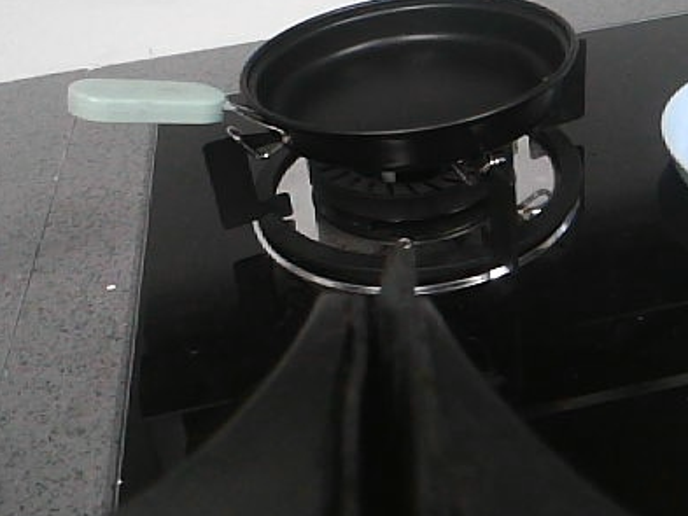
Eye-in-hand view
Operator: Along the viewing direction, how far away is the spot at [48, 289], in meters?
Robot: 0.452
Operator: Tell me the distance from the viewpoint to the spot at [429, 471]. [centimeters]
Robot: 7.8
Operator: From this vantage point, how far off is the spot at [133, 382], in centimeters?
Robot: 38.5
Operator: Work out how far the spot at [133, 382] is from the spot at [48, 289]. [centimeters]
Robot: 9.8
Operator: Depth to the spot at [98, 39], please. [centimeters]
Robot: 66.8
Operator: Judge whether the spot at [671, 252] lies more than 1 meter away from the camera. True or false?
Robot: false
